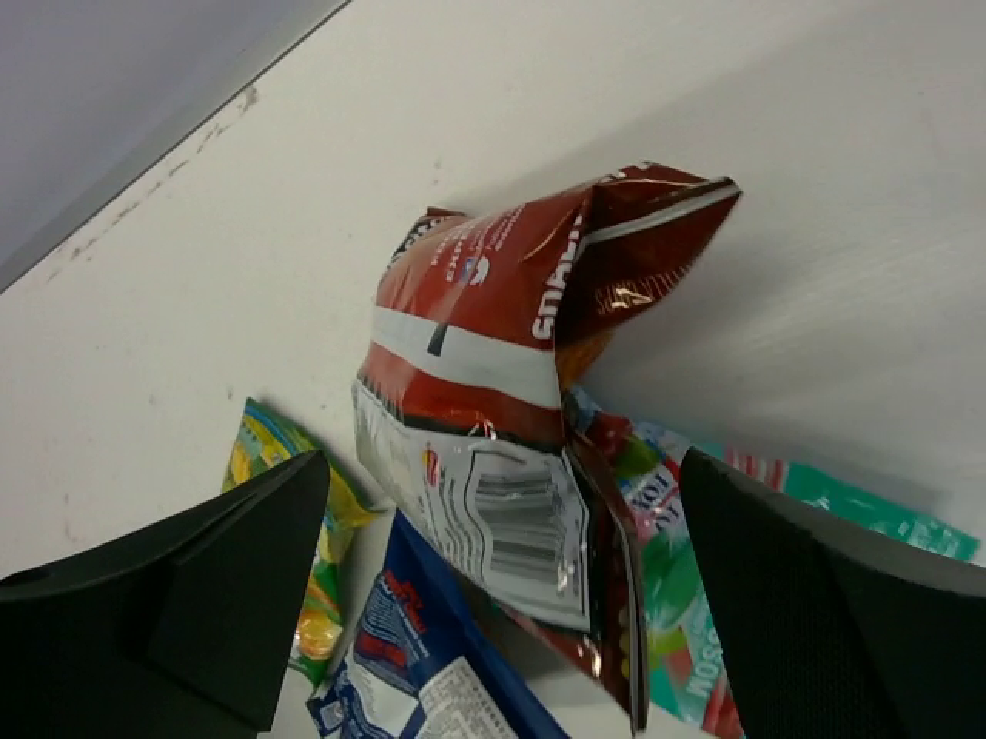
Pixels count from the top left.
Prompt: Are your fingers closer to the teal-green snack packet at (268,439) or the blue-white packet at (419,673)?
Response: the blue-white packet

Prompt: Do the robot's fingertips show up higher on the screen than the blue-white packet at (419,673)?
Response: yes

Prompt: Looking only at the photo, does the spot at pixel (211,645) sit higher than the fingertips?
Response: no

